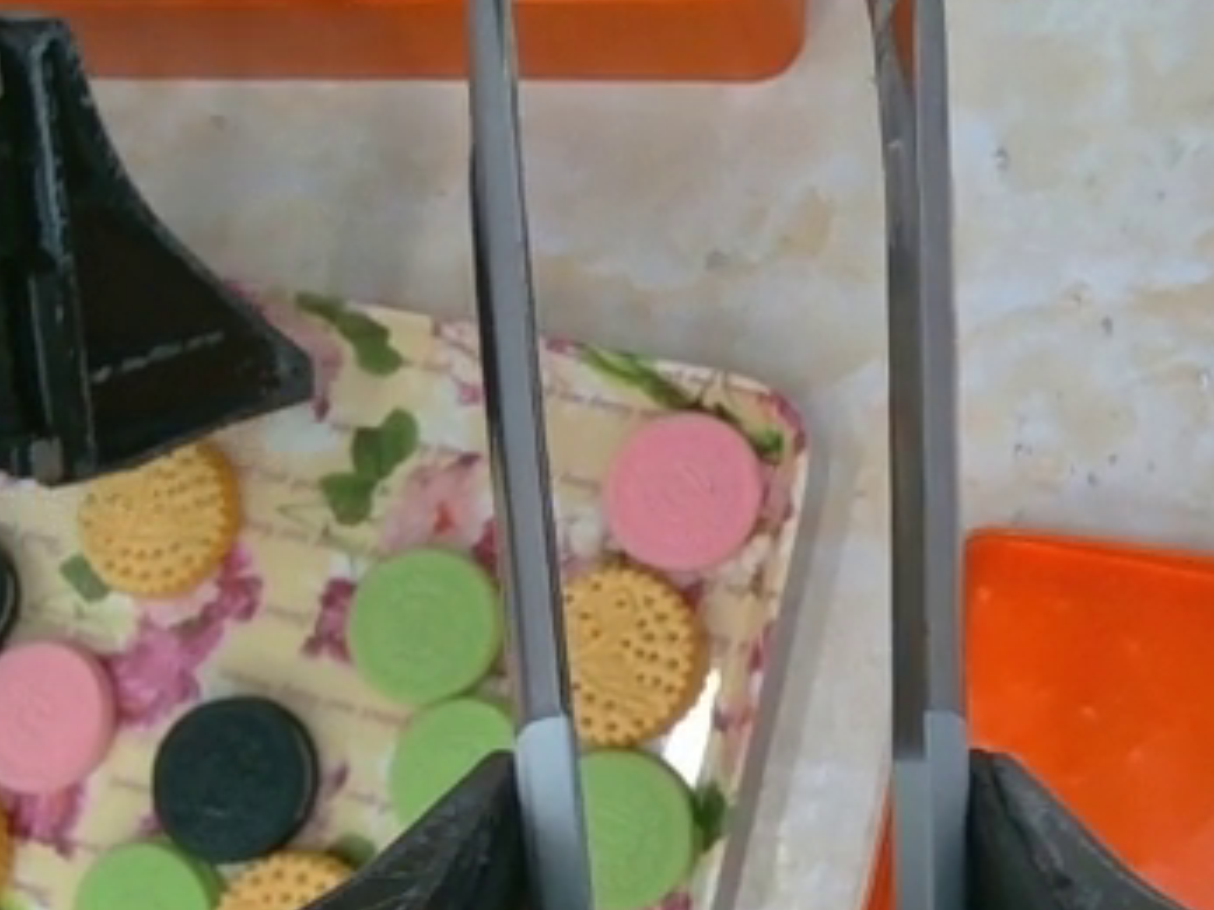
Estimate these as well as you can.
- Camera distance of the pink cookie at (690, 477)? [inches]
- ~16.4 inches
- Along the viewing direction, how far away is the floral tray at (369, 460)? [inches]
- ~17.3 inches
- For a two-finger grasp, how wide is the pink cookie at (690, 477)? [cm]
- ~4.4 centimeters
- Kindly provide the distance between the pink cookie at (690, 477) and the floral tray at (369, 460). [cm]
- ~9.8 centimeters
